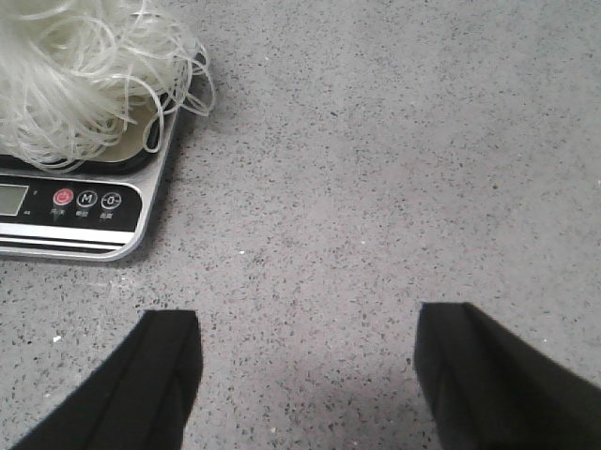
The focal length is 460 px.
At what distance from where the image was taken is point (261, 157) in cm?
33.0

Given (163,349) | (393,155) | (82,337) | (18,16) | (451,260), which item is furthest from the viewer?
(393,155)

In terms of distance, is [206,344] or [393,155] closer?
[206,344]

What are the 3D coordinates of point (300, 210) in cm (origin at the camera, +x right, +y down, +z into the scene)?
(0.2, -0.2, 30.7)

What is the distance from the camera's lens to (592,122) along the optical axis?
35.5 cm

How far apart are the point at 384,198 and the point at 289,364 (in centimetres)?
12.7

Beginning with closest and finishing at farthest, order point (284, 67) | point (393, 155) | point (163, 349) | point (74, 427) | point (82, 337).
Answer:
1. point (74, 427)
2. point (163, 349)
3. point (82, 337)
4. point (393, 155)
5. point (284, 67)

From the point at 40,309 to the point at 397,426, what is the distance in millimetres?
207

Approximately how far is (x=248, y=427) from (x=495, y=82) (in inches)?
12.47

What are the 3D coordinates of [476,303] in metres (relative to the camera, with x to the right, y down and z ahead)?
(0.106, 0.053, 0.275)

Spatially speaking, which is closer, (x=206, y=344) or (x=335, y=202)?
(x=206, y=344)

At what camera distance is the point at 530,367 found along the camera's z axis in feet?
0.30

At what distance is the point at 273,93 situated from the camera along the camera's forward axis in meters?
0.36

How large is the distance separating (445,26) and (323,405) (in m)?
0.34

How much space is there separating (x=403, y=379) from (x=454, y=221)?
0.11 m

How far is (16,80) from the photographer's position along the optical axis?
0.821ft

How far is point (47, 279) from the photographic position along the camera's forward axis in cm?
27.7

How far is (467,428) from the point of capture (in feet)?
0.27

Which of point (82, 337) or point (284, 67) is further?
point (284, 67)

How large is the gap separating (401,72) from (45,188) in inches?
10.88

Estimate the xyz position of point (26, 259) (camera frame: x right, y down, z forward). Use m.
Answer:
(-0.165, 0.028, 0.285)

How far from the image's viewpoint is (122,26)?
0.31 m

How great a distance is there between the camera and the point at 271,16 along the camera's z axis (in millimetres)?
416
